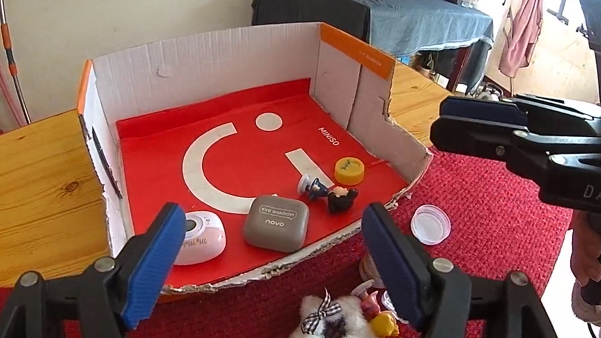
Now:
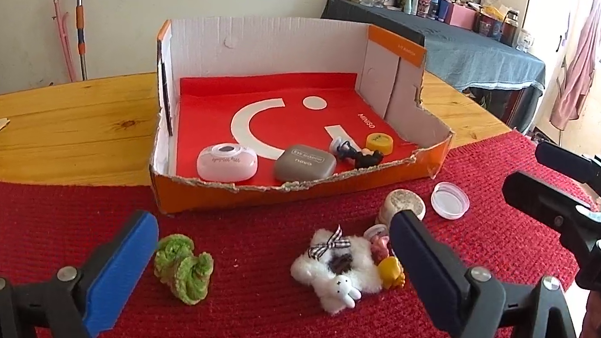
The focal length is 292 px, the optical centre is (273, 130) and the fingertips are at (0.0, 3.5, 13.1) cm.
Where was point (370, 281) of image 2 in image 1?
out of view
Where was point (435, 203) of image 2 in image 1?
[415, 229]
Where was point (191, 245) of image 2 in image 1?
out of view
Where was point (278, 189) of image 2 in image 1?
[258, 279]
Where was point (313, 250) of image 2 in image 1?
[305, 326]
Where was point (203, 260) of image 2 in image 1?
out of view
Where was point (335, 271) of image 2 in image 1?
out of view
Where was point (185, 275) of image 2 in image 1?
out of view
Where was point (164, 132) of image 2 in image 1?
[112, 200]
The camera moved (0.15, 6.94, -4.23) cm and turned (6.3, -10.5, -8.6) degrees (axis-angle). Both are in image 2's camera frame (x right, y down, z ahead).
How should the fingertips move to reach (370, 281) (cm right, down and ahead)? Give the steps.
In image 1: out of view, so can't triangulate
Estimated depth ~ 16.6 cm
Right of the camera ~ 6.4 cm
Down from the camera ~ 10.0 cm
Offset = (right, down, depth) - fingertips = (6.4, 10.0, 16.6) - (0.0, 3.5, 13.1) = (6.4, 6.5, 3.5) cm
If I closed now, would that point be between the fingertips? no
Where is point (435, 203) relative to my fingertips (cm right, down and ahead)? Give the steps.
In image 1: (415, 229)
Lens distortion: too large to triangulate
Estimated depth ~ 23.5 cm
Right of the camera ~ 15.1 cm
Down from the camera ~ 6.8 cm
Offset = (right, down, depth) - fingertips = (15.1, 6.8, 23.5) - (0.0, 3.5, 13.1) = (15.1, 3.3, 10.4) cm
If I closed now, would that point be between the fingertips? no
